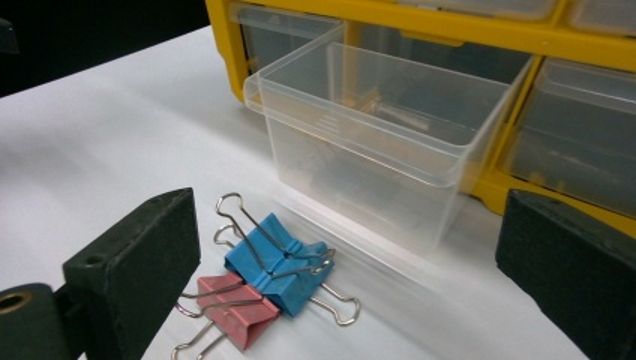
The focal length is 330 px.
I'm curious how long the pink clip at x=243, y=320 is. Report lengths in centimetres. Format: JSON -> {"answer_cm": 4.2}
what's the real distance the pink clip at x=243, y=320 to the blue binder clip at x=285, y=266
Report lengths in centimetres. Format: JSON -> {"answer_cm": 4.3}
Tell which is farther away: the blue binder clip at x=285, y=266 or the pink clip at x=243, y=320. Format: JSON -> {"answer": "blue binder clip"}
